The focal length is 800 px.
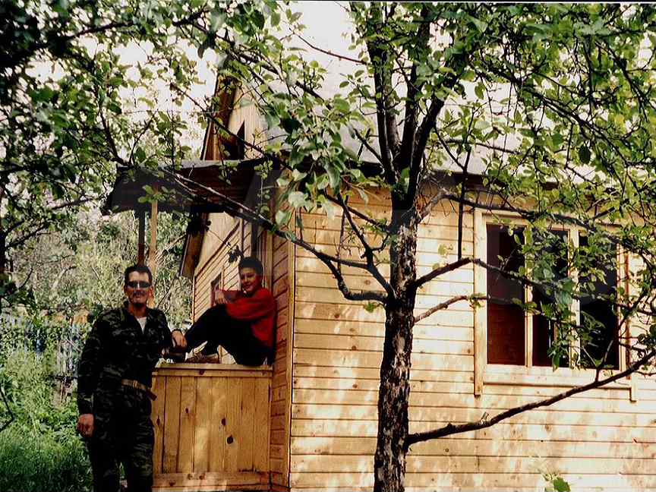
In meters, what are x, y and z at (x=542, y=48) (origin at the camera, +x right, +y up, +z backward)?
(1.37, 1.26, -5.16)

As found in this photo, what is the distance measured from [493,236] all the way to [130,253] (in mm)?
11931

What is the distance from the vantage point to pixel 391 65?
216 inches

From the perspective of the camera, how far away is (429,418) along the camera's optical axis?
26.5 feet

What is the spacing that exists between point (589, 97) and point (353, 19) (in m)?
2.08

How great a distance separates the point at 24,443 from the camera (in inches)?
395

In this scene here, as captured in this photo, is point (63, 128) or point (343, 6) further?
point (343, 6)

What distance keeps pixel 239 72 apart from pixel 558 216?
2.63 m

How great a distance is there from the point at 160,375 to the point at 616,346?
5.33m

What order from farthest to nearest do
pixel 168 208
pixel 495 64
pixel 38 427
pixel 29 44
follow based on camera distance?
pixel 38 427, pixel 168 208, pixel 495 64, pixel 29 44

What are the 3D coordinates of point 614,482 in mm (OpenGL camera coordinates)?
(3092, -2552, -8680)

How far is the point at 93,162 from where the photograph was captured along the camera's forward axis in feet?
20.8

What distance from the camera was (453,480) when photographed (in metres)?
8.12

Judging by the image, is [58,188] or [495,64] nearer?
[58,188]

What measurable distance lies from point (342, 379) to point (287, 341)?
0.66 m

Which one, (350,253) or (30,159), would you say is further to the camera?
(350,253)

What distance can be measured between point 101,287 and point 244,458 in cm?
1263

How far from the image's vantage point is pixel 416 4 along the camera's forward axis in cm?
512

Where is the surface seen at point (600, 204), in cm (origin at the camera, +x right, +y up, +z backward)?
(247, 38, -730)

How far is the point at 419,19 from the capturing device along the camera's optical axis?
479 cm

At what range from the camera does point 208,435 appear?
775cm

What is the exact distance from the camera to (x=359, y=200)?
8172 millimetres

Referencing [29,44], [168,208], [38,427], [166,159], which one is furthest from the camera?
[38,427]
